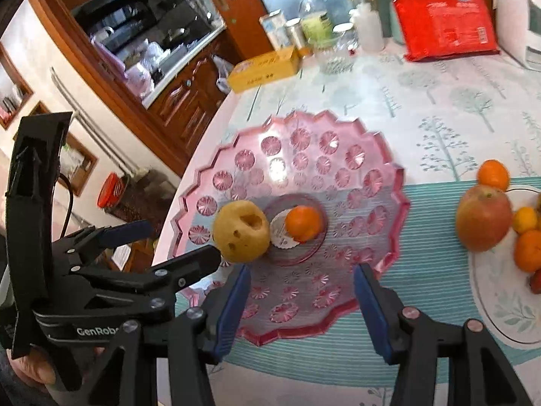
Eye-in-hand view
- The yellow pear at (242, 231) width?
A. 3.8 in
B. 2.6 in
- B.
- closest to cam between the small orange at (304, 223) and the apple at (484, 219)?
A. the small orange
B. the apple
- B.
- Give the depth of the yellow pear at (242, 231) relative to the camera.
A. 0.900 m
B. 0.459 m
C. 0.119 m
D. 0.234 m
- D.
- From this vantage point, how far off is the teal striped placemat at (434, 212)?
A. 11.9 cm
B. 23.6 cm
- B.
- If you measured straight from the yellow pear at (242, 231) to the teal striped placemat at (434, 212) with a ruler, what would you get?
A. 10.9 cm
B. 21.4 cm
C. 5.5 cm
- B.
